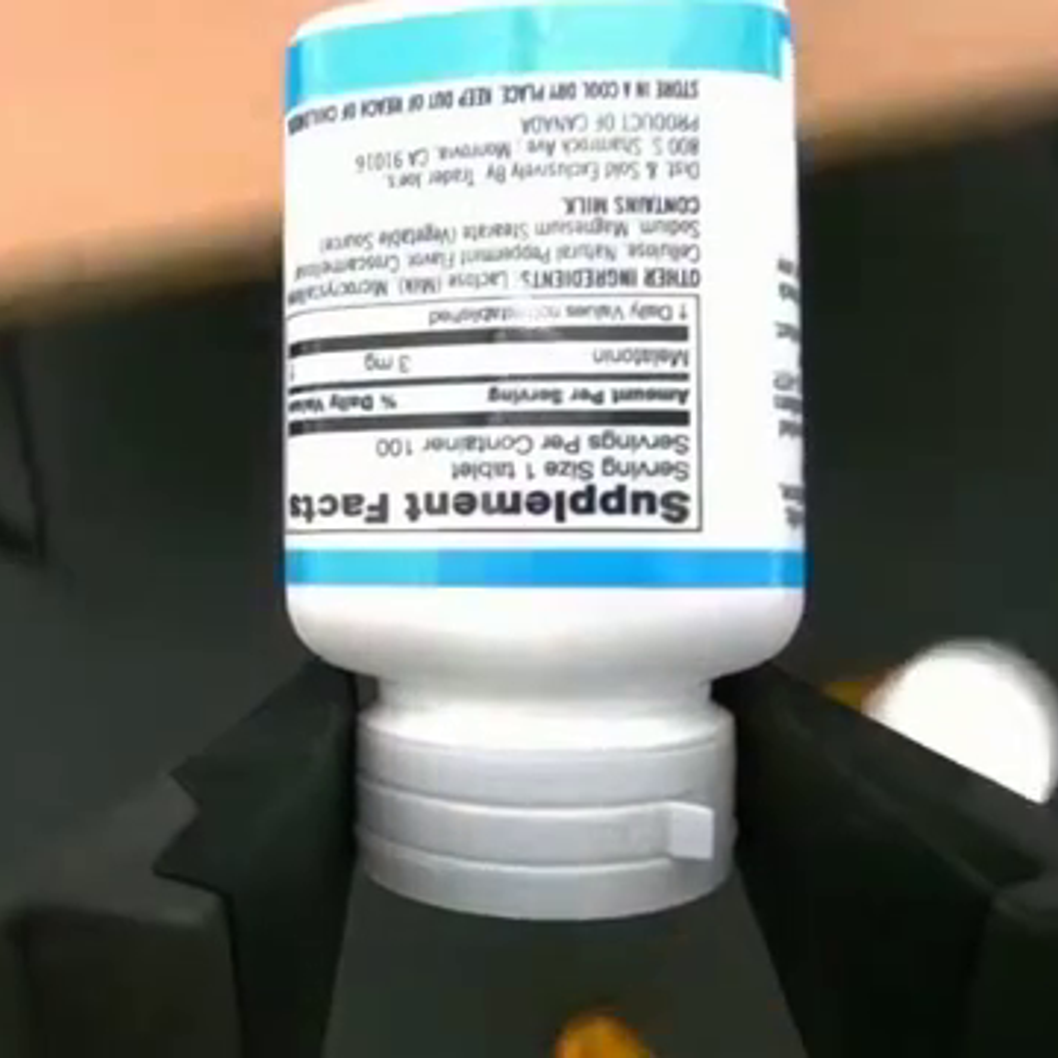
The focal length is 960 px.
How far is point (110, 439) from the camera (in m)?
0.307
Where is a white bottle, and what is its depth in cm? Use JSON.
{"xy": [545, 409], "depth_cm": 8.0}
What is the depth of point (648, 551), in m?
0.079
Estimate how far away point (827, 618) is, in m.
0.307
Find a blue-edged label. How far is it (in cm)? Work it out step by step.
Pixel: (383, 568)
Edges: (286, 568), (803, 568)
Size in the image = 803 − 286 = 517 px
Physical size ≈ 4.7 cm
Distance from the camera = focal length × physical size ÷ size in the image = 960 × 4.7 ÷ 517 = 8.7 cm
